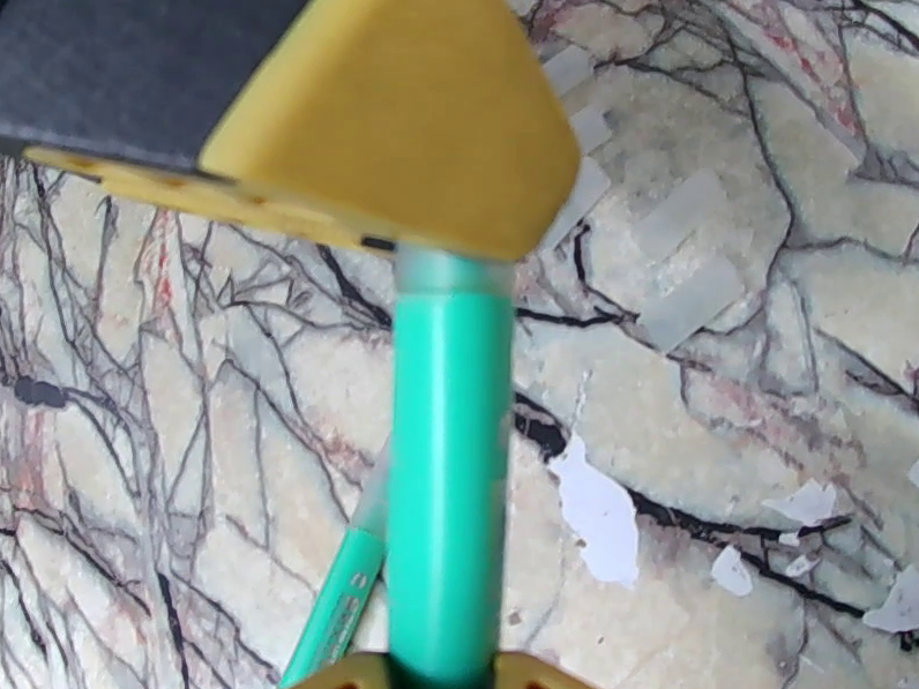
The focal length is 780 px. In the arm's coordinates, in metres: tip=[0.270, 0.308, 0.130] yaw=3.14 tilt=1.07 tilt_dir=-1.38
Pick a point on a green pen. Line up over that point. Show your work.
Green pen: pixel (448, 434)
Going straight down, the gripper lands at: (463, 631)
Gap right in the picture ≈ 0.006 m
Gap up in the picture ≈ 0.020 m
Picture right, in the arm's axes = (cos(yaw), sin(yaw)) = (cos(3.14), sin(3.14)) = (-1.000, 0.002)
Picture up, in the arm's axes = (-sin(yaw), cos(yaw)) = (-0.002, -1.000)
Move = gap right * picture right + gap up * picture up = 0.006 * (-1.000, 0.002) + 0.020 * (-0.002, -1.000) = (-0.006, -0.020) m
New position = tip + move = (0.270, 0.308) + (-0.006, -0.020) = (0.264, 0.288) m
Length of the move = sqrt((-0.006)^2 + (-0.020)^2) = 0.021 m
Lined up before the move (within 0.02 m)? 0.021 >= 0.02, so no
